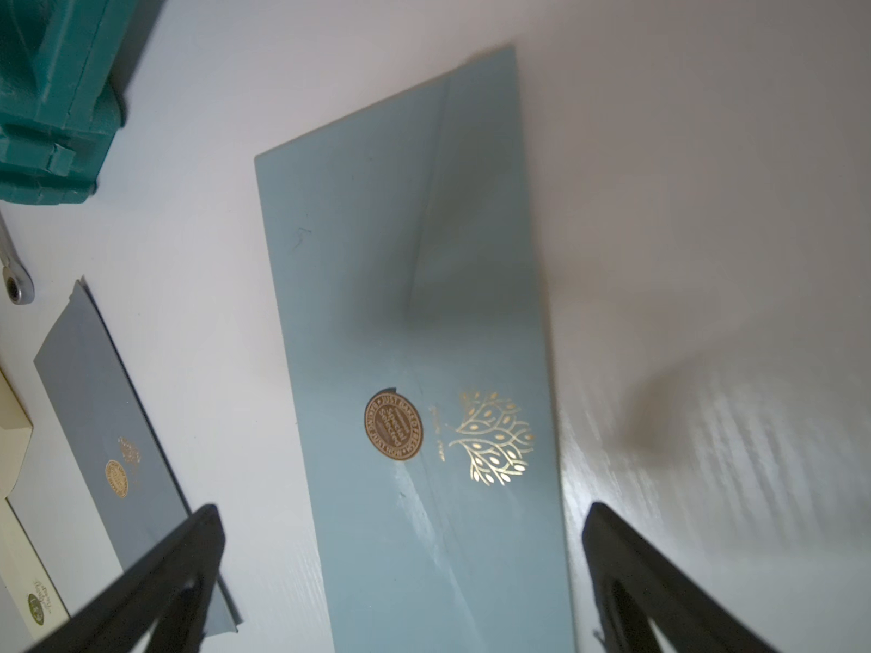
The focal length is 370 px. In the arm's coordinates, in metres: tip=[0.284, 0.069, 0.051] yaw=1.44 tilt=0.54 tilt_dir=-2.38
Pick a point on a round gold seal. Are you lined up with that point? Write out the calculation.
Round gold seal: at (391, 416)
Where the gripper would land: (453, 448)
Offset right in the image ≈ -0.025 m
Offset up in the image ≈ 0.008 m
Image right, in the arm's axes = (cos(yaw), sin(yaw)) = (cos(1.44), sin(1.44)) = (0.130, 0.991)
Image up, in the arm's axes = (-sin(yaw), cos(yaw)) = (-0.991, 0.130)
Move = offset right × image right + offset up × image up = -0.025 × (0.130, 0.991) + 0.008 × (-0.991, 0.130) = (-0.011, -0.024) m
New position = tip + move = (0.284, 0.069) + (-0.011, -0.024) = (0.273, 0.045) m
Distance to move = √((-0.011)² + (-0.024)²) = 0.026 m
Lined up (within 0.02 m)? 0.026 ≥ 0.02, so no
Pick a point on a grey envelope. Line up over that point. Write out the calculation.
Grey envelope: at (141, 504)
Where the gripper would land: (453, 448)
Offset right in the image ≈ -0.215 m
Offset up in the image ≈ -0.084 m
Image right, in the arm's axes = (cos(yaw), sin(yaw)) = (cos(1.44), sin(1.44)) = (0.130, 0.991)
Image up, in the arm's axes = (-sin(yaw), cos(yaw)) = (-0.991, 0.130)
Move = offset right × image right + offset up × image up = -0.215 × (0.130, 0.991) + (-0.084) × (-0.991, 0.130) = (0.055, -0.224) m
New position = tip + move = (0.284, 0.069) + (0.055, -0.224) = (0.339, -0.155) m
Distance to move = √(0.055² + (-0.224)²) = 0.231 m
Lined up before moving (within 0.02 m)? 0.231 ≥ 0.02, so no
